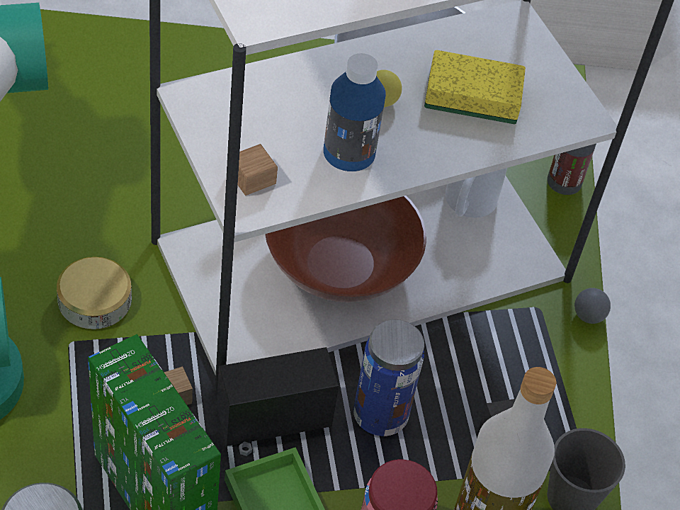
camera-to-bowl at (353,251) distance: 1.77 m
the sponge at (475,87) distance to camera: 1.57 m
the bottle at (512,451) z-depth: 1.39 m
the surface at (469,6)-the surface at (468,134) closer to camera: the surface at (468,134)
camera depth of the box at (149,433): 1.39 m
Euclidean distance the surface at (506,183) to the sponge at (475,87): 0.32 m
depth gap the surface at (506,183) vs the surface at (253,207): 0.40 m
